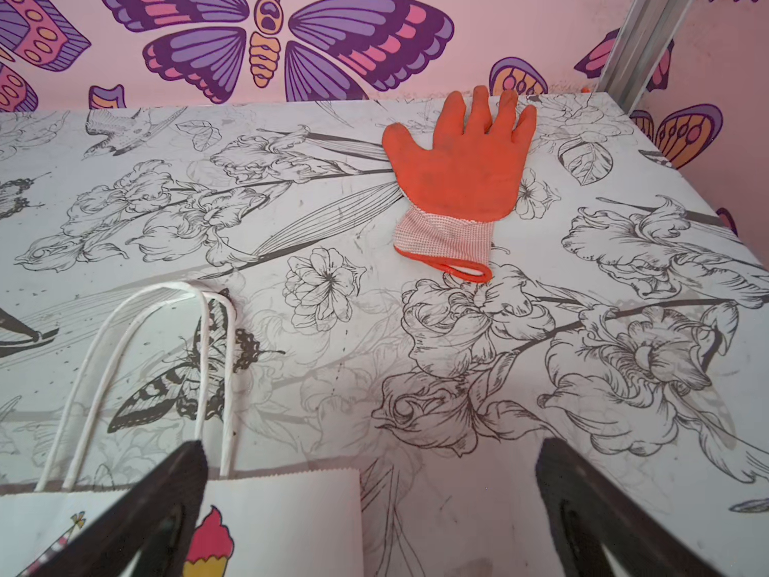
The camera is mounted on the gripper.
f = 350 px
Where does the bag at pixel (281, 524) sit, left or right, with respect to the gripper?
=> For the bag at pixel (281, 524), it's left.
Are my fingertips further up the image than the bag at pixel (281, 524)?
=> Yes.
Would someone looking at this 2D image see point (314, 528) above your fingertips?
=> No.
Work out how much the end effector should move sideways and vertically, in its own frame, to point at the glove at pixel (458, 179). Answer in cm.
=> Move 6.8 cm right and 2.2 cm up.
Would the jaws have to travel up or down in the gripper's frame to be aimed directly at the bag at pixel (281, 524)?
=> Move down.
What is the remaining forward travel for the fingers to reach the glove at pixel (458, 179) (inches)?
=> The glove at pixel (458, 179) is 8.3 in ahead.
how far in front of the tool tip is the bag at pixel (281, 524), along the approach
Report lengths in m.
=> Roughly 0.023 m.
